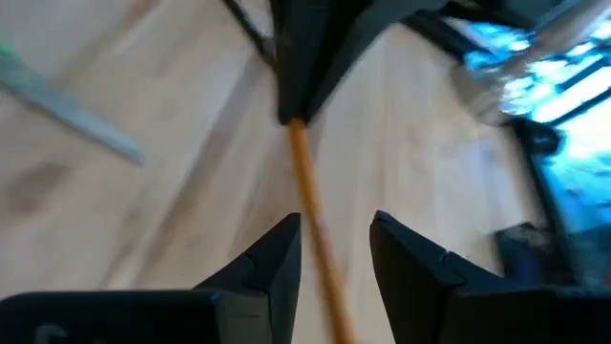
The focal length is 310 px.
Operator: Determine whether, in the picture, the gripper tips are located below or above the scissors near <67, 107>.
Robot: below
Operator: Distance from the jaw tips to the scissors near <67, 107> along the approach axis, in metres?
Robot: about 0.093 metres
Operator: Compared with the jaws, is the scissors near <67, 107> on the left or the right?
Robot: left
